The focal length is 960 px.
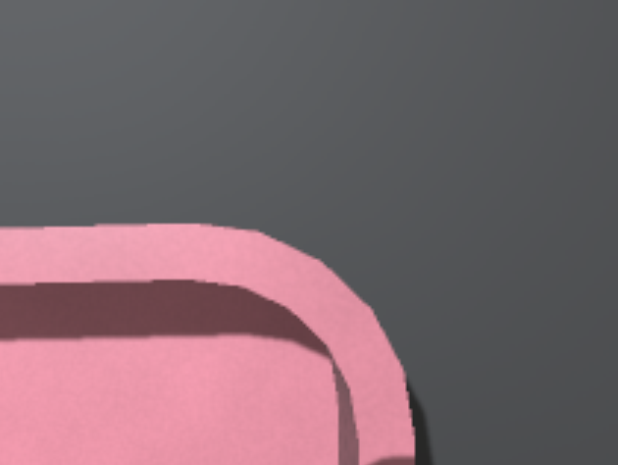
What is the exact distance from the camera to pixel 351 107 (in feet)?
0.467

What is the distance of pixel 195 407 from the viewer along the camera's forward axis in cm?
13.8

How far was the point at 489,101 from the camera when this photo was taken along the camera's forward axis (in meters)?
0.144

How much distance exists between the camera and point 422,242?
14.3 cm

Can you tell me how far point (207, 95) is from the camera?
0.463 feet

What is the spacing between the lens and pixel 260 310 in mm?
139

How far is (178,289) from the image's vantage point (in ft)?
0.452
